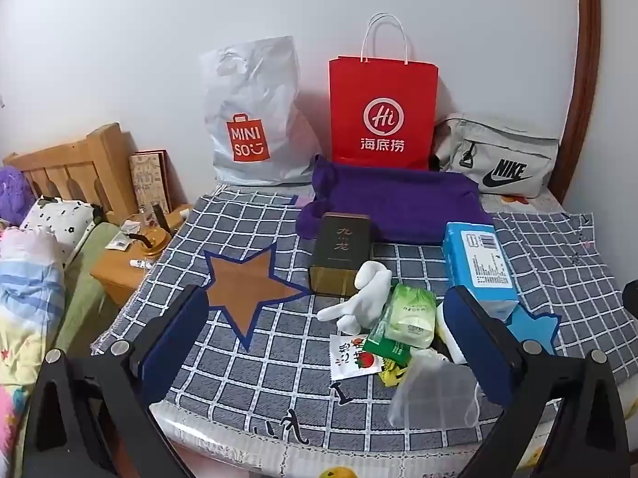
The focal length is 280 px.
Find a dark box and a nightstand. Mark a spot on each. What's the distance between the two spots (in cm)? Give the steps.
Dark box: pixel (340, 251), depth ≈ 37.4 cm
Nightstand: pixel (121, 269), depth ≈ 62.2 cm
Difference across the image ≈ 60.7 cm
Depth difference = 62.2 − 37.4 = 24.8 cm
Distance = √(difference across the image² + depth difference²) = √(60.7² + 24.8²) = 65.6 cm
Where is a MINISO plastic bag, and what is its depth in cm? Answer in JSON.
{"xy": [254, 119], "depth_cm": 50.6}
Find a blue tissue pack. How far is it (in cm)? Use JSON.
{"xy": [479, 263], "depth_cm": 35.1}
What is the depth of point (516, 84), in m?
0.57
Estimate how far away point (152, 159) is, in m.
0.78
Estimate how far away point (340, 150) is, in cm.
62.7
